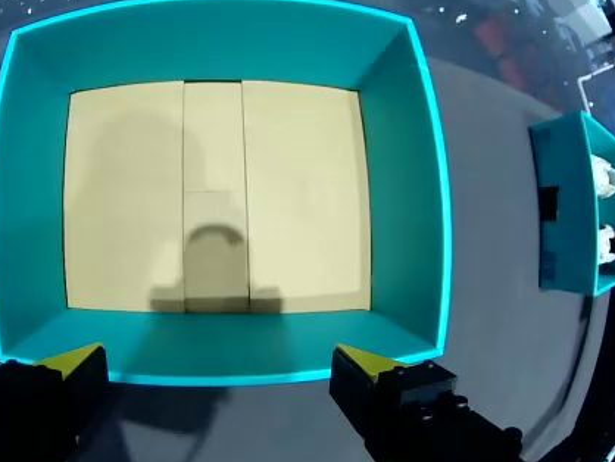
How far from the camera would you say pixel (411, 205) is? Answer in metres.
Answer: I'd say 0.284m.
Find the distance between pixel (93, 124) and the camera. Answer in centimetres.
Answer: Around 27.9cm.
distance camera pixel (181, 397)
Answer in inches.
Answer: Estimated at 12.1in.
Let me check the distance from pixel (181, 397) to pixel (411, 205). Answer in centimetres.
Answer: The distance is about 32.7cm.
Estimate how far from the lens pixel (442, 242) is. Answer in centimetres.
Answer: Somewhere near 24.0cm.
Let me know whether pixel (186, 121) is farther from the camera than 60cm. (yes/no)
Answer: No
